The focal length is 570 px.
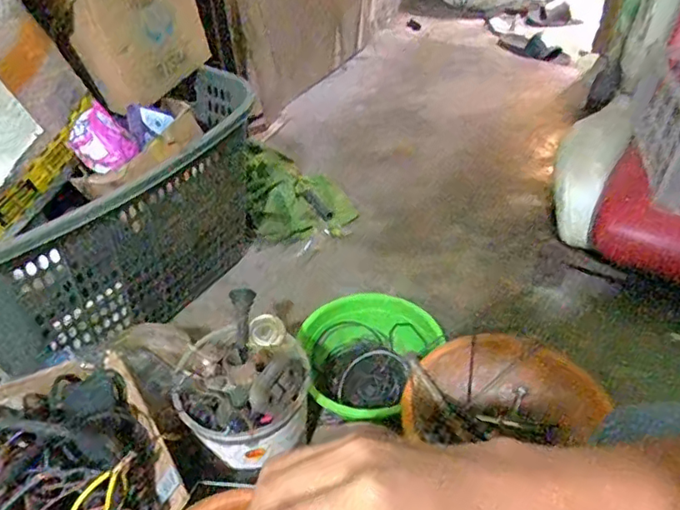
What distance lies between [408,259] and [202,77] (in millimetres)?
499

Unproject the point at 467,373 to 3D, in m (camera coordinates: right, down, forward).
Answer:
(0.167, 0.155, 0.741)

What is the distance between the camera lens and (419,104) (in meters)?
1.33

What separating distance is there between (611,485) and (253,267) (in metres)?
0.78

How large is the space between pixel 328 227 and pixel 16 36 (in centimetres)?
59.7

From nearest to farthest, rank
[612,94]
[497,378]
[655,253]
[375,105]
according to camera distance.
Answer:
[497,378] < [655,253] < [612,94] < [375,105]

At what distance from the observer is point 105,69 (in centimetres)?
81.4

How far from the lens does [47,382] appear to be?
62.4 cm

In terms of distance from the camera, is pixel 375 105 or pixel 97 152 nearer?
pixel 97 152

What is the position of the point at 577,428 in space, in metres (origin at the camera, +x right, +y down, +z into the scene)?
(0.319, 0.233, 0.760)

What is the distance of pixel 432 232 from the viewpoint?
45.22 inches

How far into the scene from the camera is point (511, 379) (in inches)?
30.38

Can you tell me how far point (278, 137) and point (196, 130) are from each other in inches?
16.90

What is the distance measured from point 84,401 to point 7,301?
0.754ft

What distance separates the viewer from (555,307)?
1008 millimetres

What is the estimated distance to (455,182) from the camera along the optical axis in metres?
1.20

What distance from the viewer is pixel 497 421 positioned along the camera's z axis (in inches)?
29.24

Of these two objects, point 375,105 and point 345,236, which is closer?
point 345,236

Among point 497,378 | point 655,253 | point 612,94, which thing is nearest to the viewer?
point 497,378

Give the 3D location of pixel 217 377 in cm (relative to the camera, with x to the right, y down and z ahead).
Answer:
(-15.2, 15.2, 70.2)

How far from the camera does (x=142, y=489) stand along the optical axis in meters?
0.57

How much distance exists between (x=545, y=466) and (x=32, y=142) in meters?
0.72

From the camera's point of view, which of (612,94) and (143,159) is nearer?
(143,159)
